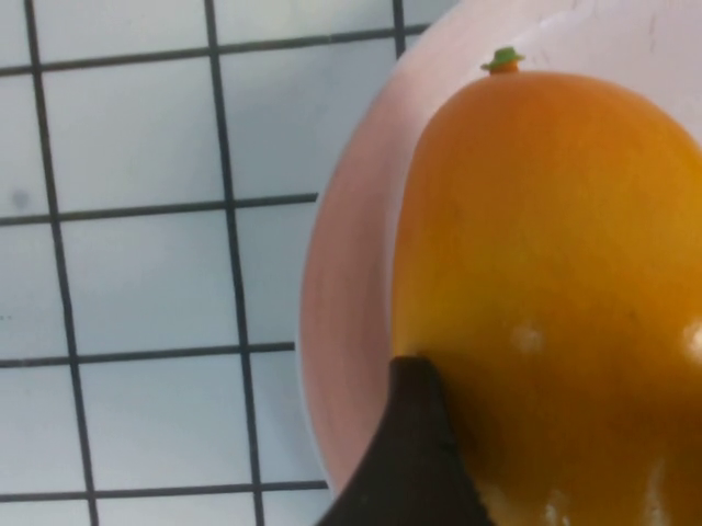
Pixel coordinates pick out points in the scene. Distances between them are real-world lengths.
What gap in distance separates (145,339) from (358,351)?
2.36 inches

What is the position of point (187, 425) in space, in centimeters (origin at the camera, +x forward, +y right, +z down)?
(18.4, -4.4, 4.1)

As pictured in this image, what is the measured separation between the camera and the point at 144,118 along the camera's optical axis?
176mm

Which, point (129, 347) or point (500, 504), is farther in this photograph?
point (129, 347)

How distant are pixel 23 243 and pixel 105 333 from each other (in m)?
0.033

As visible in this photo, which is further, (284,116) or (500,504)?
(284,116)

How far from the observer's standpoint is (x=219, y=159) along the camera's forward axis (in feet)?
0.574

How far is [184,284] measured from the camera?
0.179 metres

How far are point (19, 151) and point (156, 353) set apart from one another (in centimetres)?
6.5

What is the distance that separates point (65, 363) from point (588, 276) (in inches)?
5.83

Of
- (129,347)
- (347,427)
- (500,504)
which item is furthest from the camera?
(129,347)

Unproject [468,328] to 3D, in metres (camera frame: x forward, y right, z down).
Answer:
(0.097, 0.018, 0.007)

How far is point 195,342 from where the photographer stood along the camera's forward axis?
0.181m

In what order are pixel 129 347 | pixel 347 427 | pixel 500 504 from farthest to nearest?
pixel 129 347, pixel 347 427, pixel 500 504

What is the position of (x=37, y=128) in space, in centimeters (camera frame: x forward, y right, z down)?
(17.9, -8.2, -4.0)

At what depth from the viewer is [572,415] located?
8.9 cm

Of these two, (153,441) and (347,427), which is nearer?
(347,427)

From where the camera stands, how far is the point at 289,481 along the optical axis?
0.182 m

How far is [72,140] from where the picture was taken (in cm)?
17.8

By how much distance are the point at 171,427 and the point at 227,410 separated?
1.7cm

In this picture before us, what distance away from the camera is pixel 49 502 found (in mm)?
190

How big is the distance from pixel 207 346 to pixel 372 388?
4.7 centimetres

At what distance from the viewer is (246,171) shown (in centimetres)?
17.4
